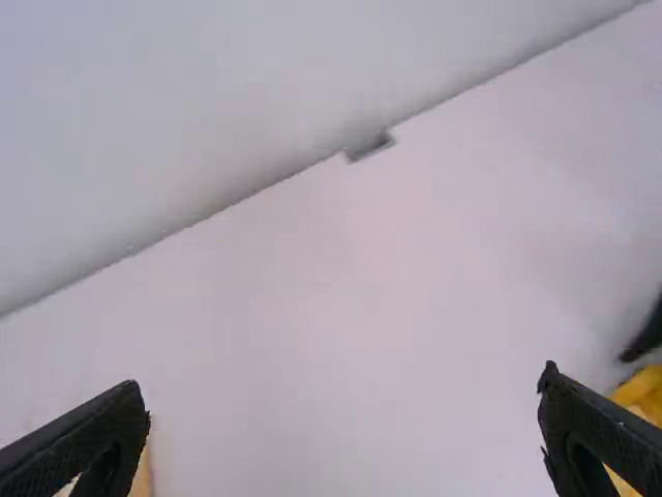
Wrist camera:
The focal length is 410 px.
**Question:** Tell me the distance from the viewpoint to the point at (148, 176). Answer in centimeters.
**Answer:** 46.2

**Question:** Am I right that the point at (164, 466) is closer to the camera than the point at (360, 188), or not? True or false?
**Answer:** true

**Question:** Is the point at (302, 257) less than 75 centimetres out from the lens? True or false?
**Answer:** true

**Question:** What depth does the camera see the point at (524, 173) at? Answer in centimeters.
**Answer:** 44.5

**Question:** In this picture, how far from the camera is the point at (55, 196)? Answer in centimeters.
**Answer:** 43.1

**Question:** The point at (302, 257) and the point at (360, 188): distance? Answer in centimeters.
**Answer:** 11.1

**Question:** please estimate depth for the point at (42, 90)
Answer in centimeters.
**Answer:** 36.1

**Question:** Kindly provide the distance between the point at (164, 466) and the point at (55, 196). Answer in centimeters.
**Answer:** 30.3

